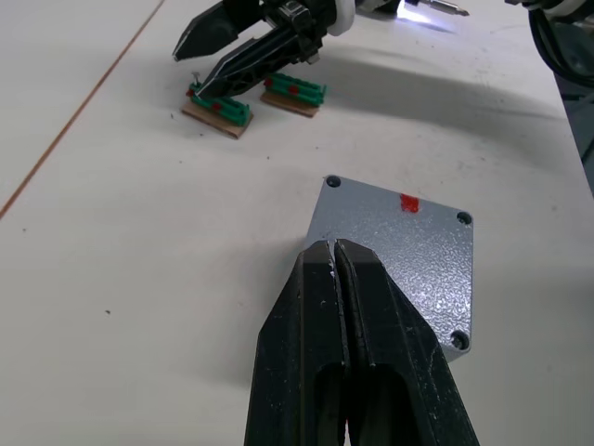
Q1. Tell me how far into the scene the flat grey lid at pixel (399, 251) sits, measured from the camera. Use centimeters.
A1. 16.4 centimeters

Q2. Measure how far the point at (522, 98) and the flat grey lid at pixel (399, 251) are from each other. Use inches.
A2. 10.6 inches

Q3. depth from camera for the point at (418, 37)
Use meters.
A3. 0.368 meters

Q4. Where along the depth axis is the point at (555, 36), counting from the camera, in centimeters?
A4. 27.5 centimeters

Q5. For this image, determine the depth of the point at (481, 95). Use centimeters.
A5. 32.9 centimeters

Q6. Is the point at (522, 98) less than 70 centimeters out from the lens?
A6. Yes

